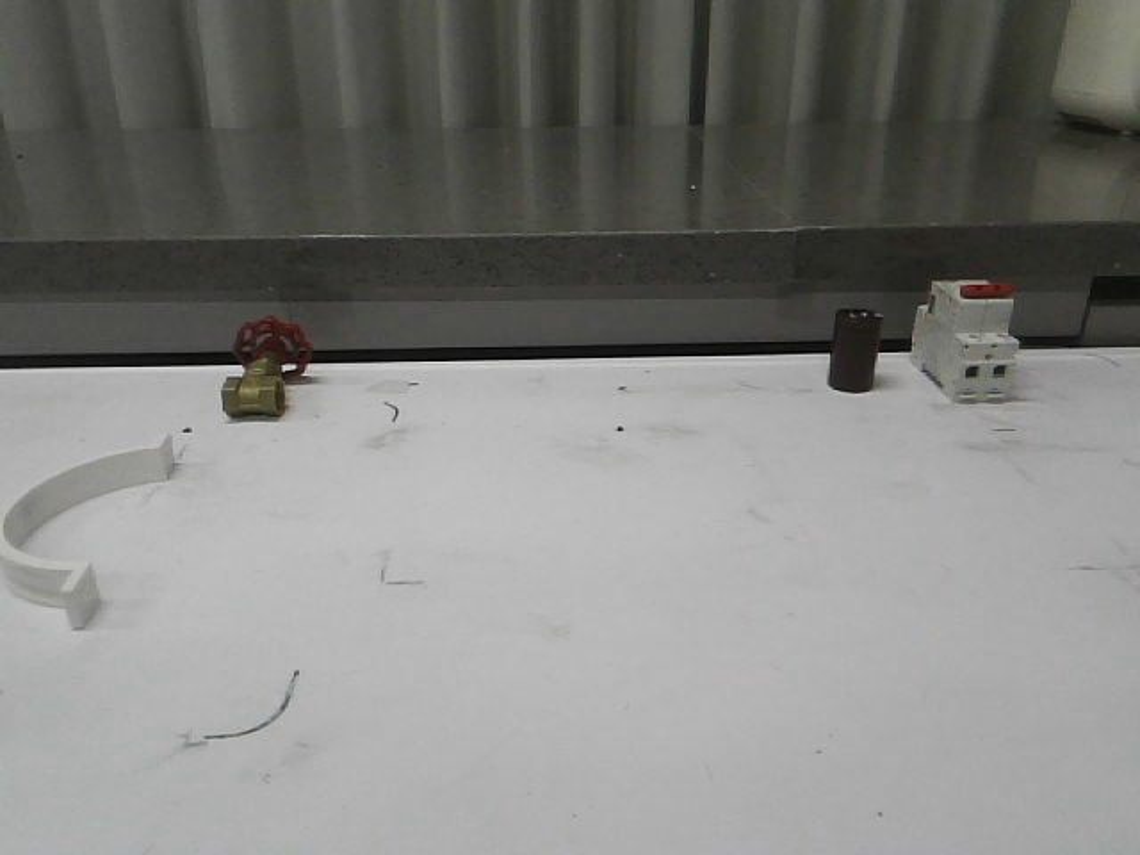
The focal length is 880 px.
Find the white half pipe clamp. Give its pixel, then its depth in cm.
(75, 590), 37.1 cm
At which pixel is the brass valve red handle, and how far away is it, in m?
(268, 344), 0.600 m
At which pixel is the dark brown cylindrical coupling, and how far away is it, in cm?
(854, 351), 57.7 cm
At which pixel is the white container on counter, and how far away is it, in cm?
(1098, 68), 101.2 cm
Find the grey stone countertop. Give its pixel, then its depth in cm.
(89, 212), 128.9 cm
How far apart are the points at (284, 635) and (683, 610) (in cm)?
17.1
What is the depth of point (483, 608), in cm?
38.6
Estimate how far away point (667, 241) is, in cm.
61.8
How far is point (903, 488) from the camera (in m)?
0.477
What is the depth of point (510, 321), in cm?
66.1
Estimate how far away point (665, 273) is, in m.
0.626
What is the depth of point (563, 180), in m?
1.325
